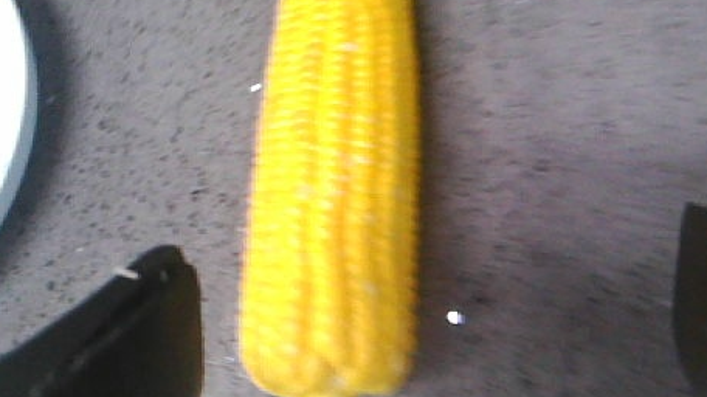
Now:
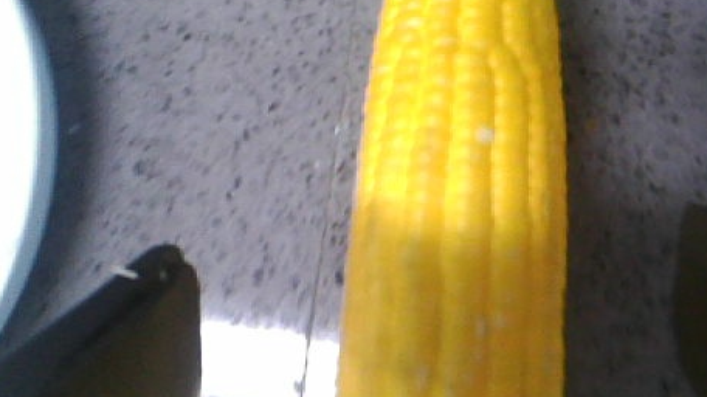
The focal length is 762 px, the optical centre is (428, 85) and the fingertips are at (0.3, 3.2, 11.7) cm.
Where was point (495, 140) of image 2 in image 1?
[357, 51]
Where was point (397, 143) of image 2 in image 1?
[290, 57]
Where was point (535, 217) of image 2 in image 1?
[386, 103]
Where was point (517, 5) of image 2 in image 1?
out of view
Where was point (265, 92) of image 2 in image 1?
[202, 65]
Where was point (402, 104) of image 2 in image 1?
[293, 34]
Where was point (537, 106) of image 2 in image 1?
[389, 35]
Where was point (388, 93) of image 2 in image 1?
[284, 30]
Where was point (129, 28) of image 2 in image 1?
[97, 26]
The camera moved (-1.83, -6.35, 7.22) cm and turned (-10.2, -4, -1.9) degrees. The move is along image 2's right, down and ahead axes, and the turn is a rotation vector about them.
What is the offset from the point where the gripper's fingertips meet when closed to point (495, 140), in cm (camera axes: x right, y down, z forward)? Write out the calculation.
Match in image 1: (357, 51)
Lens distortion: small
Corrected for the turn = (357, 51) rotated by (10.2, 4, 1.9) degrees = (413, -89)
Disparity in y = -89 - 140 = -229 px
Pixels from centre = -89 - 85 = -174 px
Depth = (focal length × move down - pixels from centre × move ahead) / disparity = (762 × (-6.35) - (-174) × 7.22) / (-229) = (-4838.7 - (-1256.28)) / (-229) = -3582.42 / (-229) = 15.6 cm
Right of the camera = (x - centre x) × depth / focal length = (495 - 428) × 15.6 / 762 = 1.4 cm
Down from the camera = (y - centre y) × depth / focal length = (140 - 85) × 15.6 / 762 = 1.1 cm
Offset = (right, down, depth) - fingertips = (1.4, 1.1, 15.6) - (0.3, 3.2, 11.7) = (1.1, -2.1, 3.9) cm
If I closed now, would that point be between the fingertips? no
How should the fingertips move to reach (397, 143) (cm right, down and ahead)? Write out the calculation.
Match in image 1: (290, 57)
Lens distortion: small
Corrected for the turn = (290, 57) rotated by (10.2, 4, 1.9) degrees = (345, -84)
Disparity in y = -84 - 143 = -227 px
Pixels from centre = -84 - 85 = -169 px
Depth = (focal length × move down - pixels from centre × move ahead) / disparity = (762 × (-6.35) - (-169) × 7.22) / (-227) = (-4838.7 - (-1220.18)) / (-227) = -3618.52 / (-227) = 15.9 cm
Right of the camera = (x - centre x) × depth / focal length = (397 - 428) × 15.9 / 762 = -0.6 cm
Down from the camera = (y - centre y) × depth / focal length = (143 - 85) × 15.9 / 762 = 1.2 cm
Offset = (right, down, depth) - fingertips = (-0.6, 1.2, 15.9) - (0.3, 3.2, 11.7) = (-0.9, -2.0, 4.2) cm
If I closed now, would that point be between the fingertips? no
